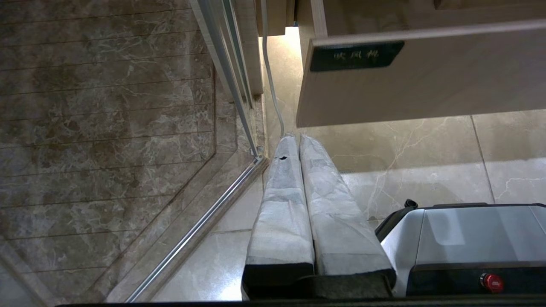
What's the distance to the point at <151, 185> from the camera position?
=> about 26.8 inches
How far away from the viewer does the point at <181, 265> sit?
=> about 25.7 inches
What's the camera depth reading for the point at <141, 34>?
=> about 31.0 inches
Report the depth value at the point at <199, 197>.
=> about 26.4 inches
how far away is the point at <495, 170> from the camera in this shot
=> about 27.9 inches
How far from the camera would you say the point at <395, 140> is?
=> about 28.6 inches
